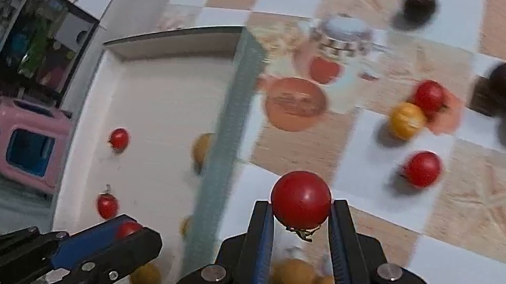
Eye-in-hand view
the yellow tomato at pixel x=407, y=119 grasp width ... 0.8 inches
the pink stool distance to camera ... 43.8 inches
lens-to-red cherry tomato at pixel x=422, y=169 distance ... 6.7 inches
